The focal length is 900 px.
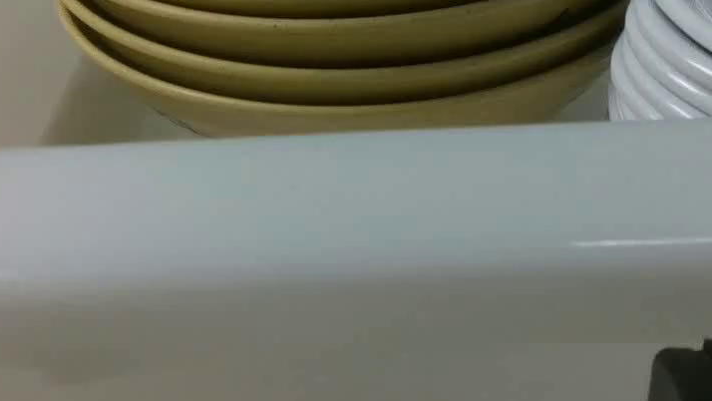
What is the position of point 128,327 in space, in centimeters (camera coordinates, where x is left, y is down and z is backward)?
(3.1, 1.7, -12.3)

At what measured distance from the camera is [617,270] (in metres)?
0.11

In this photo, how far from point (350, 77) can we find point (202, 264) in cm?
12.7

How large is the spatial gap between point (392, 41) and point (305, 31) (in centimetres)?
2.2

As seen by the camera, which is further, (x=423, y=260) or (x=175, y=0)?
(x=175, y=0)

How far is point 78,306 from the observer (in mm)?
120

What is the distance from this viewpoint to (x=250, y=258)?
0.12 metres

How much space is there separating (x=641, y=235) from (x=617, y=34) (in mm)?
160

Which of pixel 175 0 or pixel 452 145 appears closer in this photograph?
pixel 452 145

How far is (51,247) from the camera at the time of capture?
11.9 cm

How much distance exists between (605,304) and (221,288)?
0.05 m

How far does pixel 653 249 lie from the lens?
11.2cm

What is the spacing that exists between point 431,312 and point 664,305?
30 millimetres

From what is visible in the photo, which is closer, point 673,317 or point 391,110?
point 673,317

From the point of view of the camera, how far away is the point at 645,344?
0.12 m

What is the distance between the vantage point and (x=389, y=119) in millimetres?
246

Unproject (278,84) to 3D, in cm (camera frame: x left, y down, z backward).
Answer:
(2.1, -3.1, -24.0)

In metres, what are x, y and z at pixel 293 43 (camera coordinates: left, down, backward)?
(0.016, -0.041, -0.233)

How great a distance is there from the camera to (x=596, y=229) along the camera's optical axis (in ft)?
0.38

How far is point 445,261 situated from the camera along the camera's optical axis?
114 millimetres
